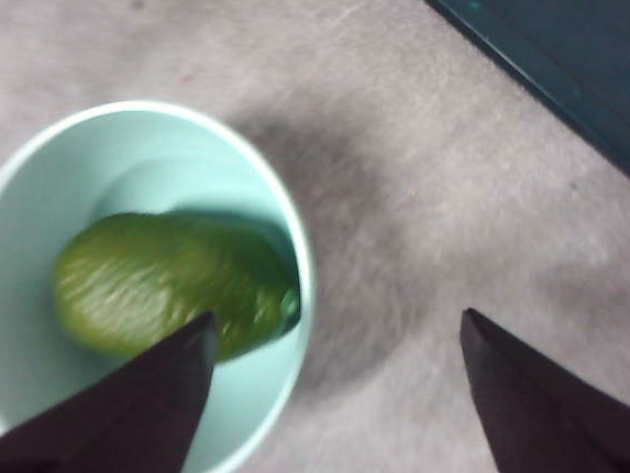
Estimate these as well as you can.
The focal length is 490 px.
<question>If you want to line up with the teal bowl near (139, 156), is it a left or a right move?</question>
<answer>left</answer>
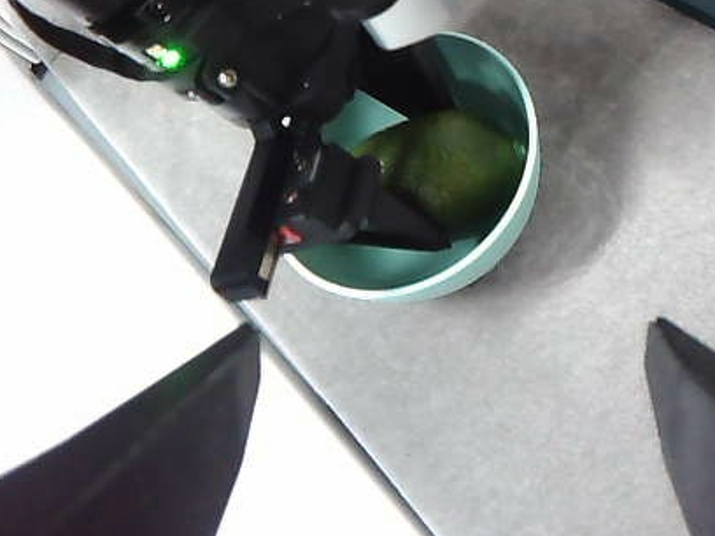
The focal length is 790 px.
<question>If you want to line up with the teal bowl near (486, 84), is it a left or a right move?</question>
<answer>right</answer>
